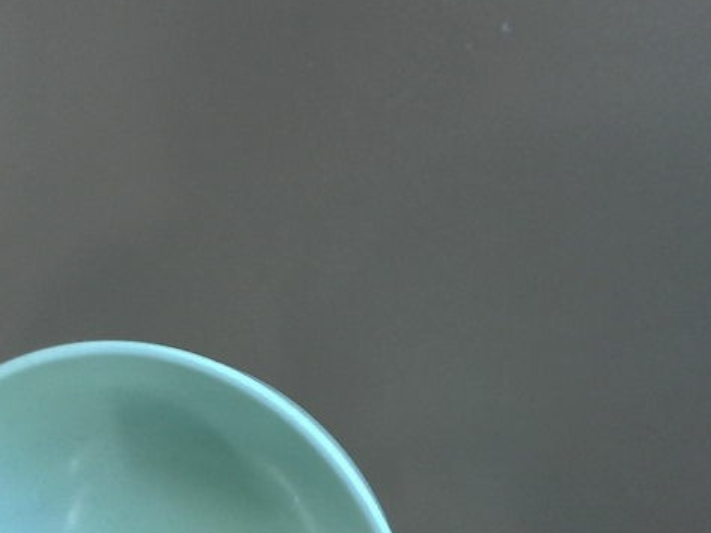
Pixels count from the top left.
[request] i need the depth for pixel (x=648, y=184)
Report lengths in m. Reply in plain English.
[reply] Measured from the camera, pixel (x=648, y=184) is 0.201 m away.
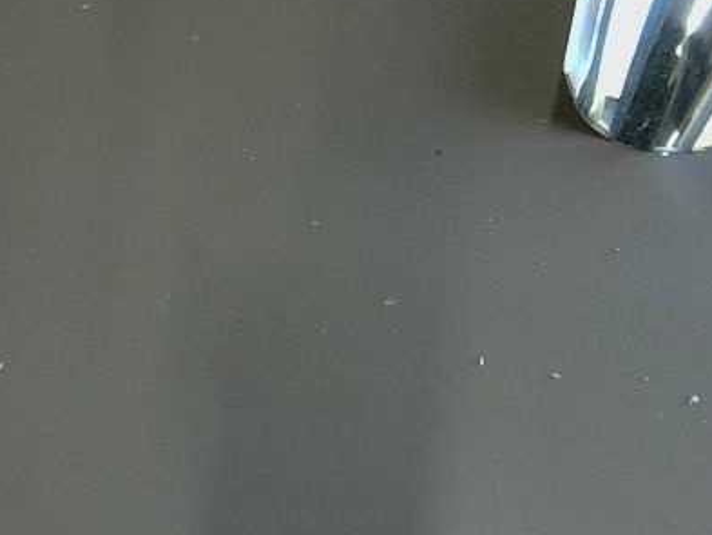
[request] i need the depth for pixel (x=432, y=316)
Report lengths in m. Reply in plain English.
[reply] Measured from the camera, pixel (x=432, y=316) is 0.332 m away.
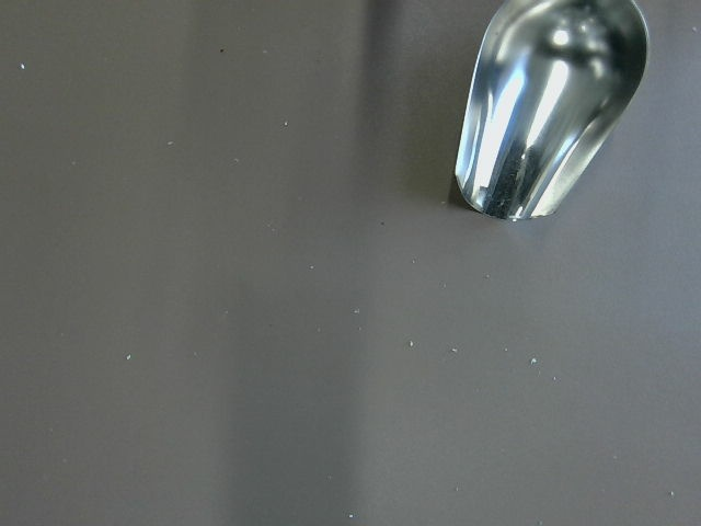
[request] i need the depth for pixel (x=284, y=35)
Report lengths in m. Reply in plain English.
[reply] Measured from the camera, pixel (x=284, y=35) is 0.355 m away.
